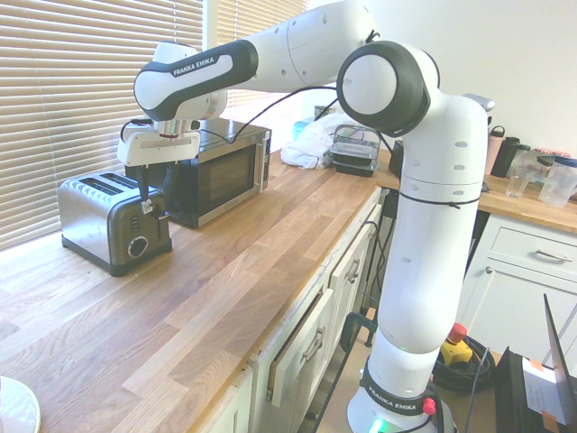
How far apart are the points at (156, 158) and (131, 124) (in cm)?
9.5
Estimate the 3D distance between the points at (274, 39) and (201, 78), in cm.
13.1
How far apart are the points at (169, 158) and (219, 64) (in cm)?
34.2
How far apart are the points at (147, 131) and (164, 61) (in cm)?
14.3
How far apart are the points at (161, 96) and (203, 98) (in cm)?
8.6
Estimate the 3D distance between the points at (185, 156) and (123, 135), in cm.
17.0
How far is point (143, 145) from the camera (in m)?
0.759
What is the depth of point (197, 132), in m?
0.852
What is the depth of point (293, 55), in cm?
52.4
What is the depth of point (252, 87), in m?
0.571
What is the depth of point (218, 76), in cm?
55.6
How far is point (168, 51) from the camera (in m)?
0.695
